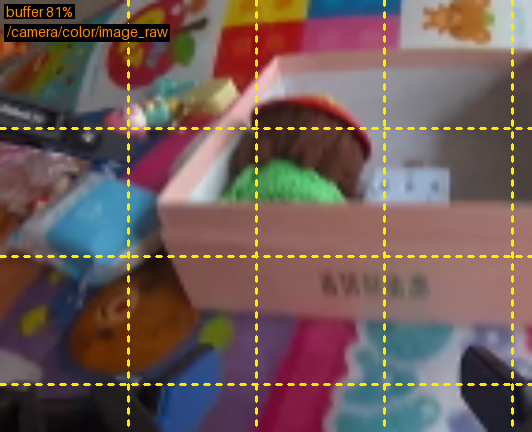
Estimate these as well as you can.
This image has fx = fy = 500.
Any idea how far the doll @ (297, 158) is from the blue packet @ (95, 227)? They're about 12.3 centimeters apart.
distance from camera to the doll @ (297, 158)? Approximately 27.3 centimeters.
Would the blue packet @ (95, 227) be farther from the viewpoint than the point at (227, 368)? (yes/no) yes
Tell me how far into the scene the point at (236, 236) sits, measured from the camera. I'd say 22.8 centimeters.
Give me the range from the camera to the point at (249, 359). That's 23.2 centimeters.
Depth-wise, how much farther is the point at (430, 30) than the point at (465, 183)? 13.9 centimeters behind.
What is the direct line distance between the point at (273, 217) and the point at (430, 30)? About 32.7 centimeters.
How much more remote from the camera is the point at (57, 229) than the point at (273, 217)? My estimate is 7.3 centimeters.
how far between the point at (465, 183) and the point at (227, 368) ~18.9 centimeters
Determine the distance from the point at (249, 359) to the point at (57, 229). approx 14.7 centimeters
